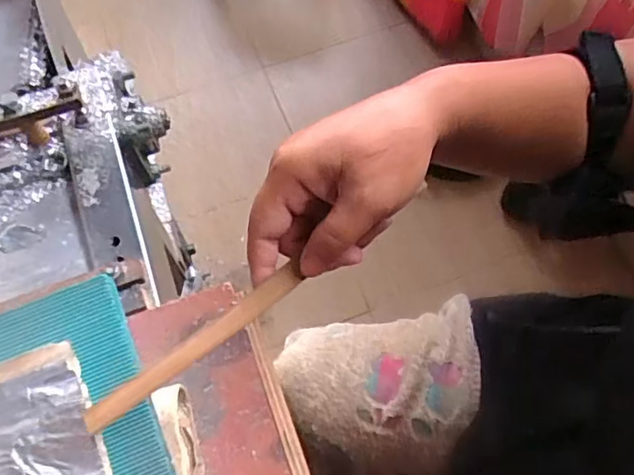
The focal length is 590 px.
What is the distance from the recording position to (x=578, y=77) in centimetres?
34.9

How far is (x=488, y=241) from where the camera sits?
3.402 ft

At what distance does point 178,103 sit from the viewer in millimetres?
1311

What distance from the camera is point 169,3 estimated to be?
4.752 ft

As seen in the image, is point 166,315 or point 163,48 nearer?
point 166,315

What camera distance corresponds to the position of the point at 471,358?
0.472 metres

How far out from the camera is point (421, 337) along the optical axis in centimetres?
49.9

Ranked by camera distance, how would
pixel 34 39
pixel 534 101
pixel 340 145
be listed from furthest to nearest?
1. pixel 34 39
2. pixel 534 101
3. pixel 340 145

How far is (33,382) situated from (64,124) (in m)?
0.259

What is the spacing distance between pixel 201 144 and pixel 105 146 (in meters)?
0.815

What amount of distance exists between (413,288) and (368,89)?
584 mm

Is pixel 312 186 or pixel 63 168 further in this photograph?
pixel 63 168

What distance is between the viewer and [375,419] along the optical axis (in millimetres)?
474

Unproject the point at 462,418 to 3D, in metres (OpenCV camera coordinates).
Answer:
(0.112, 0.139, 0.452)

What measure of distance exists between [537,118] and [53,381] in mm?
311

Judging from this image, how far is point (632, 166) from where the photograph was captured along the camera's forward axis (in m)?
0.371

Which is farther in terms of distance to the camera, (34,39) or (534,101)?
(34,39)

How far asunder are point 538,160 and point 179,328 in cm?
26.0

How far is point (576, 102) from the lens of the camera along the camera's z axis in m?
0.348

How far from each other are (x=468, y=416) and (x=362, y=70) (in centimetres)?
104.9

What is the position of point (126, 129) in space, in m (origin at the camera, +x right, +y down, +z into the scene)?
(-0.161, -0.091, 0.499)

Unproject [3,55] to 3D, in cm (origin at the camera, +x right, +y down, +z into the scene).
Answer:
(-31.0, -18.0, 58.3)

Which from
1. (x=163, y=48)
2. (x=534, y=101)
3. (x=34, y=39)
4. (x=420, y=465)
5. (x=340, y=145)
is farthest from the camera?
(x=163, y=48)
